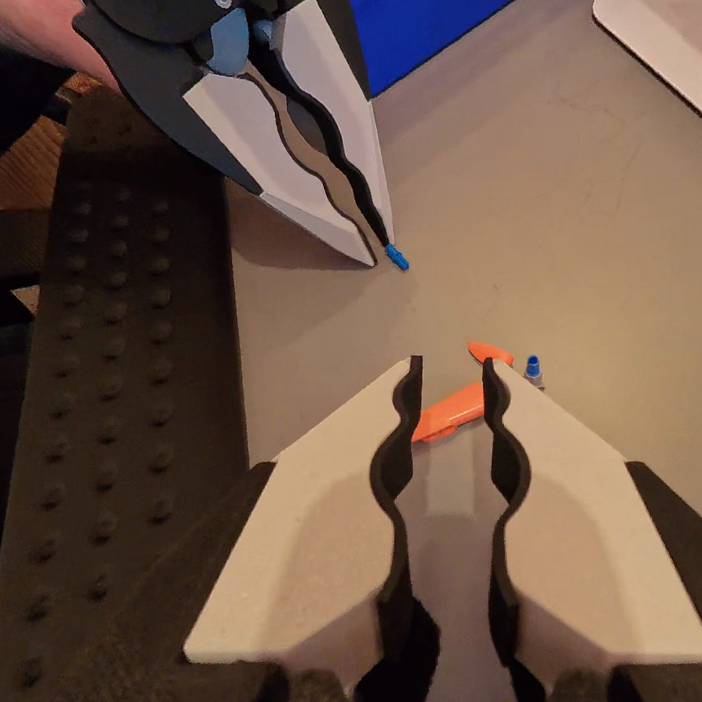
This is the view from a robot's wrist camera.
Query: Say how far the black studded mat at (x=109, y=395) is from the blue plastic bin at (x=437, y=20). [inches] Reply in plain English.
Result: I'd say 11.5 inches.
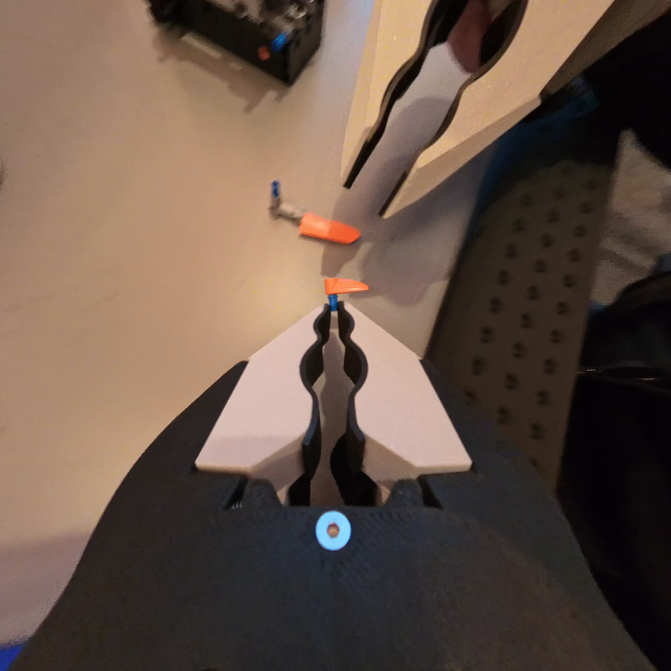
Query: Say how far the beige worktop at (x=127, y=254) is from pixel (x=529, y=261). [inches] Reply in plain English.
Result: I'd say 10.2 inches.
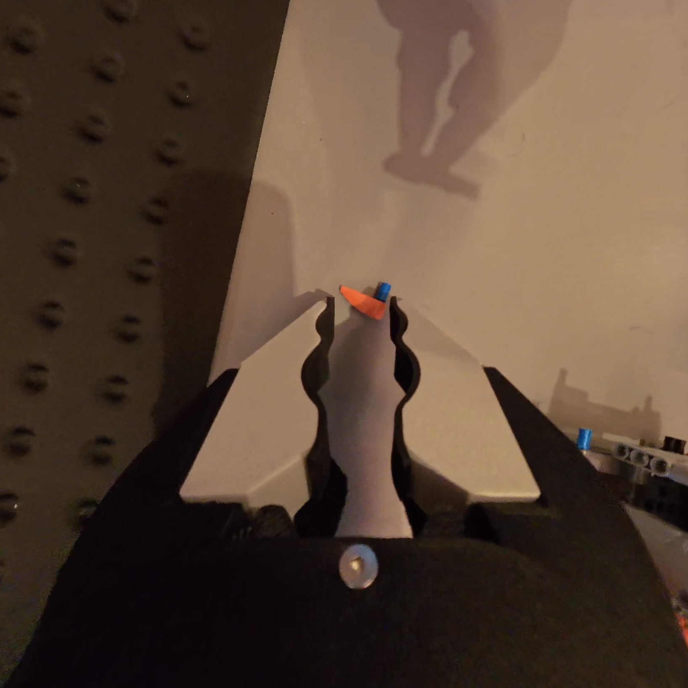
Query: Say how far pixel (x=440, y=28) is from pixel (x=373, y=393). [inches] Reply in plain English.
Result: I'd say 7.3 inches.
